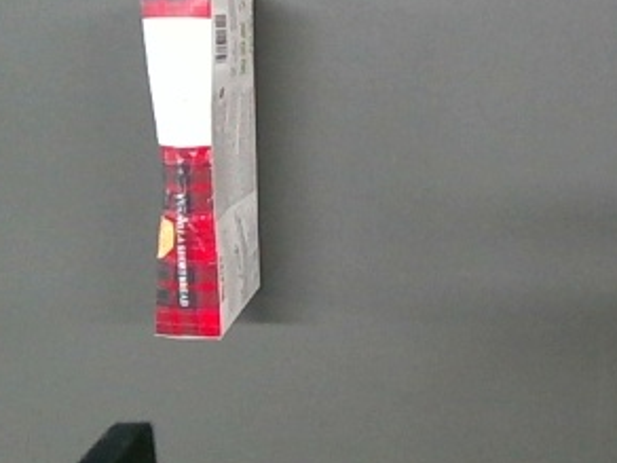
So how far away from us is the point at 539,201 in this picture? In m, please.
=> Roughly 0.540 meters.
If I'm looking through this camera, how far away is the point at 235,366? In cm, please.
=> Roughly 60.7 centimeters.
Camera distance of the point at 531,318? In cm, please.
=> Roughly 56.4 centimeters.
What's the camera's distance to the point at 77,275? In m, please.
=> Roughly 0.607 meters.
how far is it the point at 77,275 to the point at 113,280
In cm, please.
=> Roughly 2.5 centimeters.
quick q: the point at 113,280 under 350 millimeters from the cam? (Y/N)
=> N.
